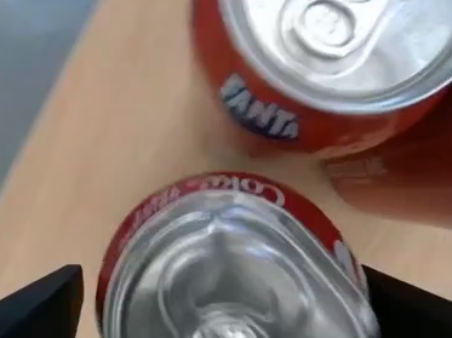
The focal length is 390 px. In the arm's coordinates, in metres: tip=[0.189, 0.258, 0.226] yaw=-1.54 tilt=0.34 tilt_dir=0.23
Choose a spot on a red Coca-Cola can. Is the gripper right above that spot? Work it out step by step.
Red Coca-Cola can: pixel (241, 307)
Spot straight below the gripper: (208, 280)
Offset right in the picture ≈ 0.006 m
Offset up in the picture ≈ 0.001 m
Picture right, in the arm's axes = (cos(yaw), sin(yaw)) = (cos(-1.54), sin(-1.54)) = (0.031, -1.000)
Picture up, in the arm's axes = (-sin(yaw), cos(yaw)) = (1.000, 0.031)
Move = offset right × picture right + offset up × picture up = 0.006 × (0.031, -1.000) + 0.001 × (1.000, 0.031) = (0.001, -0.006) m
New position = tip + move = (0.189, 0.258) + (0.001, -0.006) = (0.190, 0.252) m
Distance to move = √(0.001² + (-0.006)²) = 0.006 m
Lined up (within 0.02 m)? 0.006 < 0.02, so yes
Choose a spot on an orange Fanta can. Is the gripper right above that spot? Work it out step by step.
Orange Fanta can: pixel (350, 63)
Spot straight below the gripper: (208, 280)
Offset right in the picture ≈ 0.027 m
Offset up in the picture ≈ 0.048 m
Picture right, in the arm's axes = (cos(yaw), sin(yaw)) = (cos(-1.54), sin(-1.54)) = (0.031, -1.000)
Picture up, in the arm's axes = (-sin(yaw), cos(yaw)) = (1.000, 0.031)
Move = offset right × picture right + offset up × picture up = 0.027 × (0.031, -1.000) + 0.048 × (1.000, 0.031) = (0.049, -0.026) m
New position = tip + move = (0.189, 0.258) + (0.049, -0.026) = (0.238, 0.232) m
Distance to move = √(0.049² + (-0.026)²) = 0.055 m
Lined up (within 0.02 m)? 0.055 ≥ 0.02, so no
